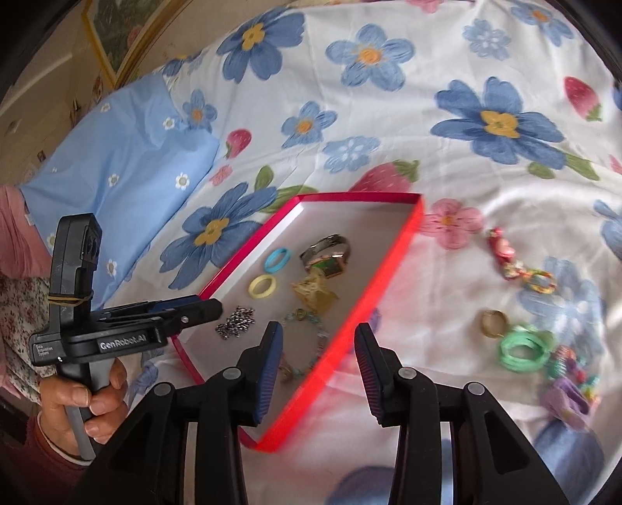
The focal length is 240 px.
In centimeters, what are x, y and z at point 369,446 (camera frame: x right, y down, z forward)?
(3.5, 11.8, 12.1)

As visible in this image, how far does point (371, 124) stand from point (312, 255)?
0.337 meters

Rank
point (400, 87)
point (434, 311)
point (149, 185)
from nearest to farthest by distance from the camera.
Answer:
point (434, 311) → point (400, 87) → point (149, 185)

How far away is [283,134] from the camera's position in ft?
1.732

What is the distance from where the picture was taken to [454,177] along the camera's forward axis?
0.867 feet

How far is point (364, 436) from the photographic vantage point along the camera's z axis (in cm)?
12.7

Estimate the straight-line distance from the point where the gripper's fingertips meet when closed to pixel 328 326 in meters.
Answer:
0.080

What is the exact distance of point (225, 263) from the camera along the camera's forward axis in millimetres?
351

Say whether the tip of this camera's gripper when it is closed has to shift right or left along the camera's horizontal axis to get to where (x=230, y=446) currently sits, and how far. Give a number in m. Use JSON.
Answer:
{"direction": "left", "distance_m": 0.023}

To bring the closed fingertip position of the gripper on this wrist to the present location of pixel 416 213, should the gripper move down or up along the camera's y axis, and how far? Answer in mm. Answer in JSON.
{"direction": "up", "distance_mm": 90}

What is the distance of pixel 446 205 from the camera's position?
9.80 inches

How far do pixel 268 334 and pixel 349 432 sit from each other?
97 mm

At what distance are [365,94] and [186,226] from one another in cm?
50.5

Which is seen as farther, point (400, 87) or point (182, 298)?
point (400, 87)

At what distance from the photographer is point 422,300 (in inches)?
7.45

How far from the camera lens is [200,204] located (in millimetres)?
548

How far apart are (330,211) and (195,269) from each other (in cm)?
24.7

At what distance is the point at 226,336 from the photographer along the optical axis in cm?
25.4

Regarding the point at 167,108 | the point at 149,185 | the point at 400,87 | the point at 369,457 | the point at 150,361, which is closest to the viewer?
the point at 369,457

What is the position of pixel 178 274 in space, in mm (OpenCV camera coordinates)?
(-252, 15, 390)

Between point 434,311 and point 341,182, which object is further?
point 341,182

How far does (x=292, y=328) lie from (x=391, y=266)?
0.109m

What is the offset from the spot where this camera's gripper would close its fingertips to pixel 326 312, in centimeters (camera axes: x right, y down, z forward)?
(0.9, 0.6, 9.0)

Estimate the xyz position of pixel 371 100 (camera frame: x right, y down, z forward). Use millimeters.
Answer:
(121, -356, 413)

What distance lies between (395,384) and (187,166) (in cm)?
73.6

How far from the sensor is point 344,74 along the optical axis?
388 mm

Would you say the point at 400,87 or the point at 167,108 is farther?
the point at 167,108
